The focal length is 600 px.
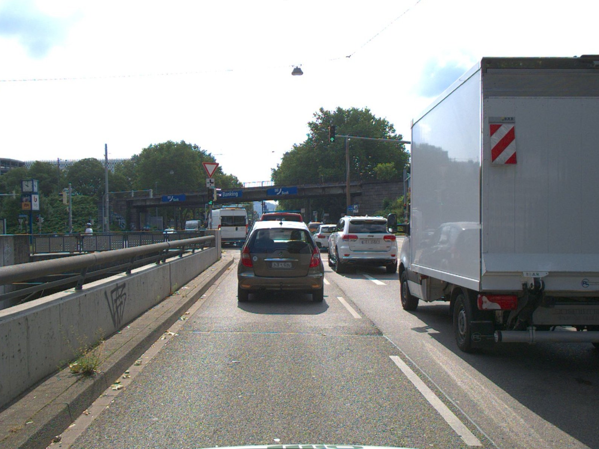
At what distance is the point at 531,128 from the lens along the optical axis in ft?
21.6

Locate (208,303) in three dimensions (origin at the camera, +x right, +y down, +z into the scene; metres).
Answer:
(-1.79, 1.49, 11.91)

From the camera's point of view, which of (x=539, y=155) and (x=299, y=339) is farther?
(x=299, y=339)

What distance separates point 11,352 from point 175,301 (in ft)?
21.1

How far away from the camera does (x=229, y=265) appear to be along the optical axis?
2081cm

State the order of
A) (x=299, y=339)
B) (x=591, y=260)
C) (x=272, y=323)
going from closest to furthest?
(x=591, y=260), (x=299, y=339), (x=272, y=323)

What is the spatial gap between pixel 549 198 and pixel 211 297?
7.91m

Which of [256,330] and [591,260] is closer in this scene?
[591,260]

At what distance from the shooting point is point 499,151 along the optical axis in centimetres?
649

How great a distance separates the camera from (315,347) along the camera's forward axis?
7.59 meters

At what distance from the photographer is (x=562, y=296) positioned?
311 inches

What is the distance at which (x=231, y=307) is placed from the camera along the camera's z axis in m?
11.6

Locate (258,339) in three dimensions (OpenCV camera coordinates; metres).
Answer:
(-0.56, 1.48, 8.13)

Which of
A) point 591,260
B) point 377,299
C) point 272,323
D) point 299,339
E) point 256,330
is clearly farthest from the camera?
point 377,299

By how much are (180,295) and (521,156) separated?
7.36 m

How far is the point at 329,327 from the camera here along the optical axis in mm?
9222

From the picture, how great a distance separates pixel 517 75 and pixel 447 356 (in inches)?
124

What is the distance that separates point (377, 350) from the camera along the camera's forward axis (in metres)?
7.52

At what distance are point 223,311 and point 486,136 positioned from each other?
19.4 feet

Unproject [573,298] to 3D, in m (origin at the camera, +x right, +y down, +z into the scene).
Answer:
(3.23, 0.83, 7.24)

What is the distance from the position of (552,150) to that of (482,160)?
0.79 m

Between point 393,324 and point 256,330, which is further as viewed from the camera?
point 393,324

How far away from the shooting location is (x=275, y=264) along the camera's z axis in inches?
479
